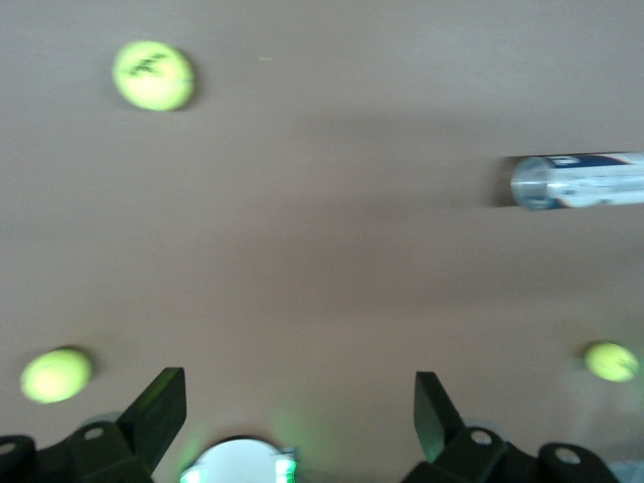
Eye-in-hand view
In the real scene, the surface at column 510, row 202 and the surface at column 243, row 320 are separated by 44.3 cm, point to point.
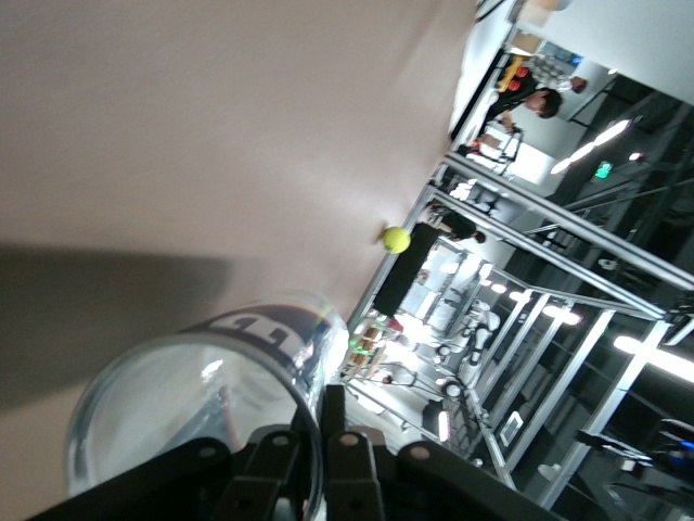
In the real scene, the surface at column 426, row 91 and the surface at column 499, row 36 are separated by 77.0 cm, point to point.
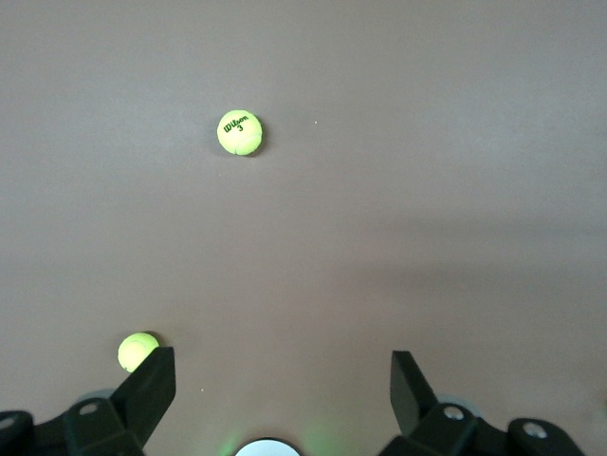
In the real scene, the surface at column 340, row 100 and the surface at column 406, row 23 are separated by 15.7 cm, point to point.
